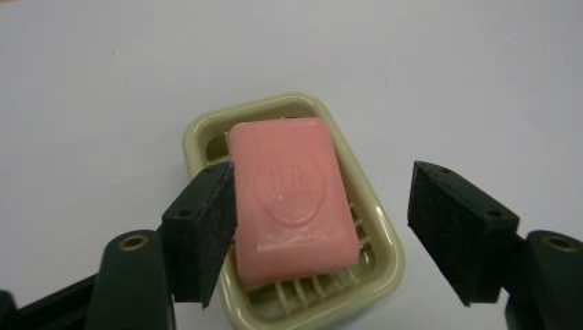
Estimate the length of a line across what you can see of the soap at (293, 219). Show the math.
Actual span ≈ 7.6 cm
Opposite edges: (282, 118), (300, 276)
Span in pixels = √((300 - 282)² + (276 - 118)²) = 159 px
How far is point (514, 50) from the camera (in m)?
0.265
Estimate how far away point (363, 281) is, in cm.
13.5
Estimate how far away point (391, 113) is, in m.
0.218
